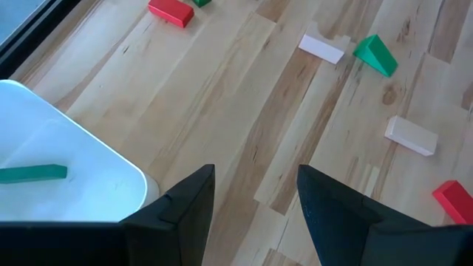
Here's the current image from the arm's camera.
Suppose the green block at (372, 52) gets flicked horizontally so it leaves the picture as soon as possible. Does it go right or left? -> Right.
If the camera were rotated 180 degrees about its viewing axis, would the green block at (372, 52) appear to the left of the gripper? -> Yes.
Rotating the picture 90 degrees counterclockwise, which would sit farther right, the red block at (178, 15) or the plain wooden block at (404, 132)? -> The plain wooden block.
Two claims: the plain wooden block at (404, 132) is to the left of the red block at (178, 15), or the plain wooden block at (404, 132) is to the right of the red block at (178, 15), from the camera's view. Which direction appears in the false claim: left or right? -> Left.
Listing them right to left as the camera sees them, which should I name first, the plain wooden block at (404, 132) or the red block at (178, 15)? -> The plain wooden block.
